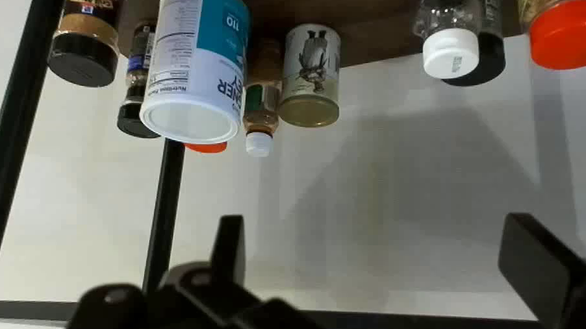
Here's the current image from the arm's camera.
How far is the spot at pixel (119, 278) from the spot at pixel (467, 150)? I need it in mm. 603
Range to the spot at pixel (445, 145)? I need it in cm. 65.9
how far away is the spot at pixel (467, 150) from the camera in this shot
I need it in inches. 25.4
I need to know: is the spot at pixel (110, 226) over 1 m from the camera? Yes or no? no
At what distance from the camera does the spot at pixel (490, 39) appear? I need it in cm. 40.7
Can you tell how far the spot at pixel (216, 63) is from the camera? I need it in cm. 47.9
